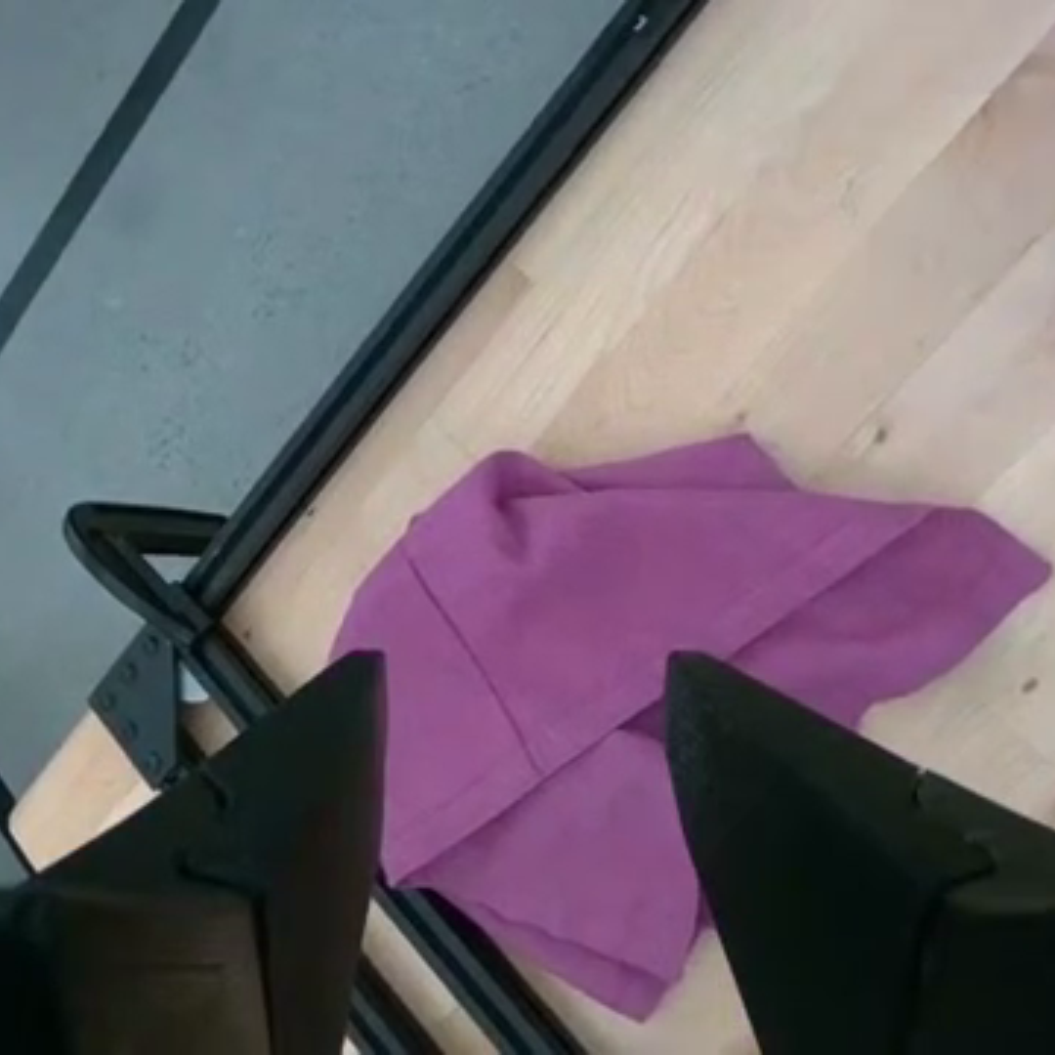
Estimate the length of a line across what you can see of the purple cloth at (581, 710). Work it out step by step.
Real size ≈ 21.8 cm
Endpoints: (423, 885), (790, 482)
Size in the image = √((790 - 423)² + (885 - 482)²) = 545 px
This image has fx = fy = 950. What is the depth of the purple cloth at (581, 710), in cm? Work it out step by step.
Depth = focal length · real size / size in the image = 950 · 21.8 / 545 = 38.0 cm
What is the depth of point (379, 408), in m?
0.435
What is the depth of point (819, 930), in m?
0.072
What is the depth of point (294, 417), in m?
1.440
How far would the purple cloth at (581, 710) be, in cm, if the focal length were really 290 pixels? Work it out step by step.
Depth = focal length · real size / size in the image = 290 · 21.8 / 545 = 11.6 cm
